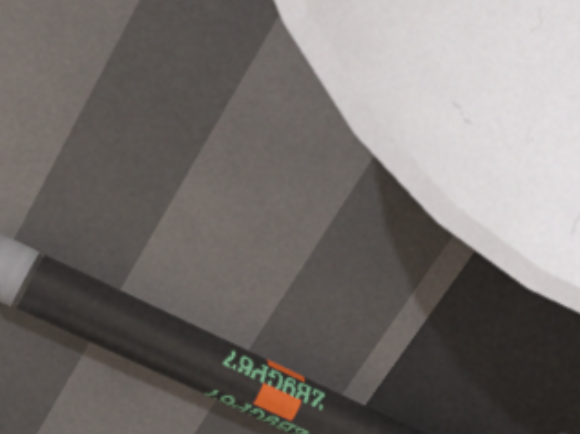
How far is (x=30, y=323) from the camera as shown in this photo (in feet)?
0.446

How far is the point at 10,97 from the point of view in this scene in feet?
0.398

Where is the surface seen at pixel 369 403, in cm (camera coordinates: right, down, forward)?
(1.5, 3.6, 14.7)

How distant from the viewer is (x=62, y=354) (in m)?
0.139

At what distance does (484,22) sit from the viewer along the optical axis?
108 mm

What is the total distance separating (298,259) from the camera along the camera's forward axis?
13.5 cm

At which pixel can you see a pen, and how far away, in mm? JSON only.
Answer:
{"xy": [225, 371], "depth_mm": 131}

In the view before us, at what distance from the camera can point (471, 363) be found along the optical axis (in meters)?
0.146

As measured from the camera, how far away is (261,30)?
121mm

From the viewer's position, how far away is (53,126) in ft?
0.406
